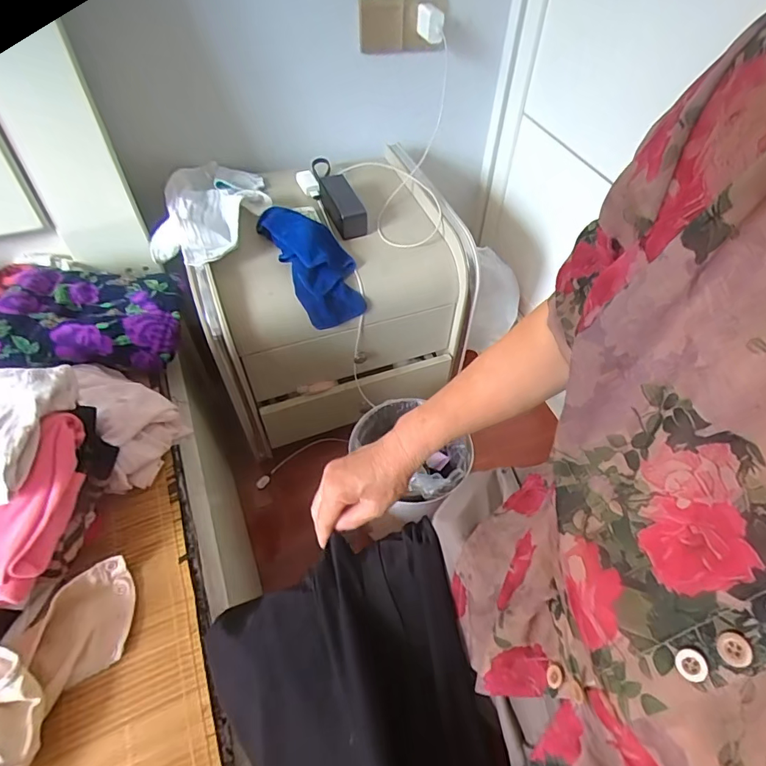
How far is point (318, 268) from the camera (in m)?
0.760
